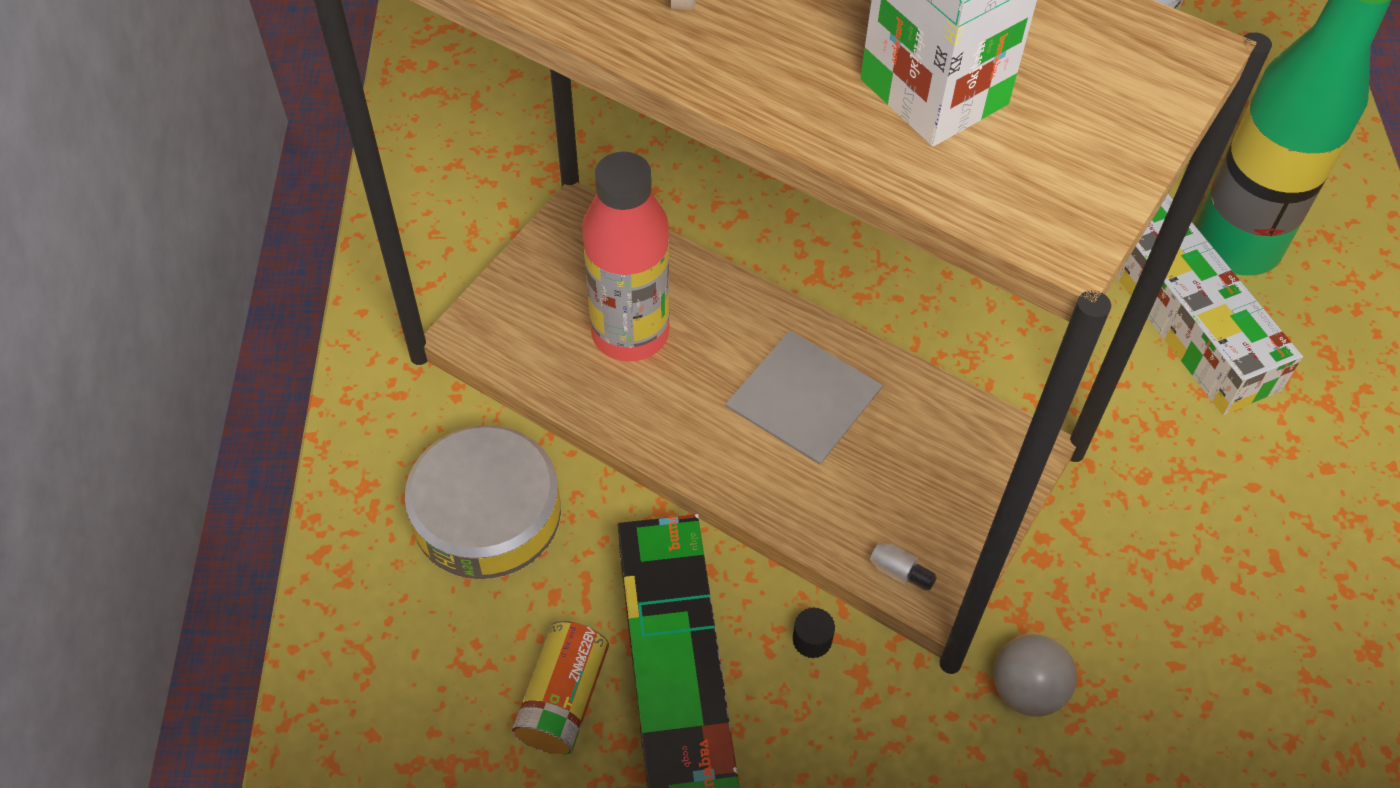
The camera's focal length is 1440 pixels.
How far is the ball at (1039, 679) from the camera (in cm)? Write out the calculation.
Actual size ~ 4.2 cm
Edge pixels: (1005, 645), (1064, 704)
Apparent size = sqrt((1064 - 1005)**2 + (704 - 645)**2) = 83 px
Distance = focal length * actual size / apparent size = 1440 * 4.2 / 83 = 72.9 cm
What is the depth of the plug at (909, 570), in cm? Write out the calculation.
Actual size ~ 3.6 cm
Edge pixels: (874, 551), (933, 583)
Apparent size = sqrt((933 - 874)**2 + (583 - 551)**2) = 67 px
Distance = focal length * actual size / apparent size = 1440 * 3.6 / 67 = 77.4 cm
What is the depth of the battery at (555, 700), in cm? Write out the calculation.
Actual size ~ 6.6 cm
Edge pixels: (539, 749), (582, 625)
Apparent size = sqrt((582 - 539)**2 + (749 - 625)**2) = 131 px
Distance = focal length * actual size / apparent size = 1440 * 6.6 / 131 = 72.5 cm
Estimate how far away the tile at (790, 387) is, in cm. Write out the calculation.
Actual size ~ 6.7 cm
Edge pixels: (758, 367), (851, 425)
Apparent size = sqrt((851 - 758)**2 + (425 - 367)**2) = 110 px
Distance = focal length * actual size / apparent size = 1440 * 6.7 / 110 = 87.7 cm
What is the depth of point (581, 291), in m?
0.903
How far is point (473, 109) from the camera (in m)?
1.009
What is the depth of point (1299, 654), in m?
0.791
